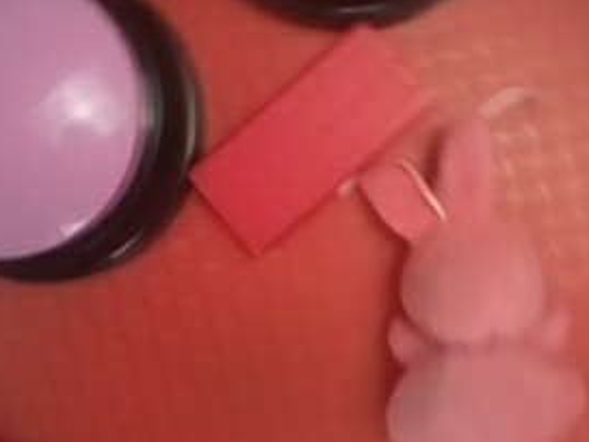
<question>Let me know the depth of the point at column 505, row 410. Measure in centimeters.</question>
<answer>Maybe 16.0 cm.</answer>
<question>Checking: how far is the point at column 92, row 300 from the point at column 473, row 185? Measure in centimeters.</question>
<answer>It's about 10.9 cm.</answer>
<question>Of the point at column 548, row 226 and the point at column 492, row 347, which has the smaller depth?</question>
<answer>That would be the point at column 492, row 347.</answer>
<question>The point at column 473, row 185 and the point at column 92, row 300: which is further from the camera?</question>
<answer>The point at column 92, row 300, I'd say.</answer>
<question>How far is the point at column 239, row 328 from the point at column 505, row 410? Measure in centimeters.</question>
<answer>Somewhere around 7.6 cm.</answer>
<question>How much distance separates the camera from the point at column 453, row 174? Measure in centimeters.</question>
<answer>The depth is 17.4 cm.</answer>
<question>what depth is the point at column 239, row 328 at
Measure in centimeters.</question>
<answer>Close to 19.9 cm.</answer>
